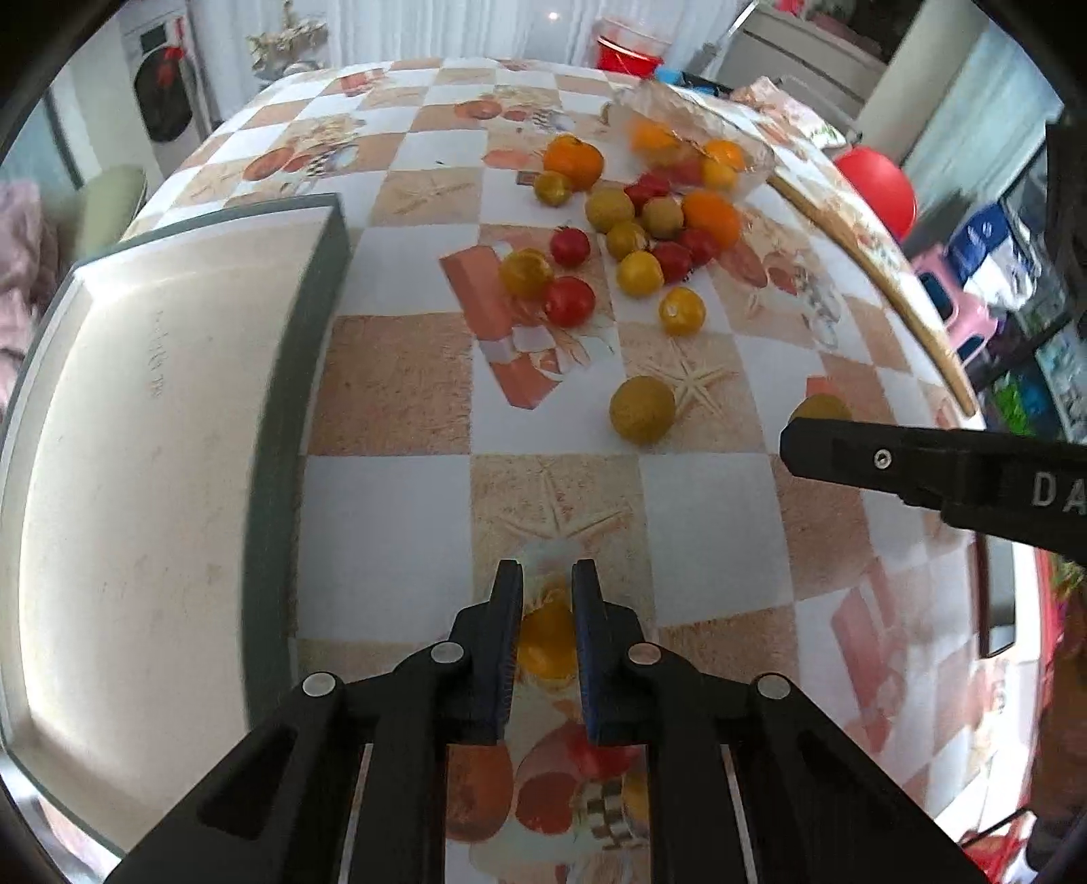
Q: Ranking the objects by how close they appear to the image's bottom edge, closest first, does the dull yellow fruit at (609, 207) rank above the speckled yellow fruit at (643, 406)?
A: No
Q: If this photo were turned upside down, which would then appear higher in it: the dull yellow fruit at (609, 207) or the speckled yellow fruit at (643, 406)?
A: The speckled yellow fruit
